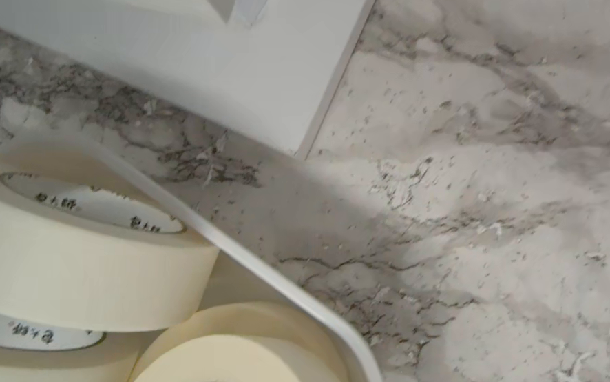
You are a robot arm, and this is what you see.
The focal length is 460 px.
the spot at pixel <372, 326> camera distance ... 0.273 m
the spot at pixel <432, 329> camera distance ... 0.264 m
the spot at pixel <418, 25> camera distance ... 0.295 m
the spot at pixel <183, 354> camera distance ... 0.198 m
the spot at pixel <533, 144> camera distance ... 0.263 m
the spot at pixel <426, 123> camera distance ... 0.283 m
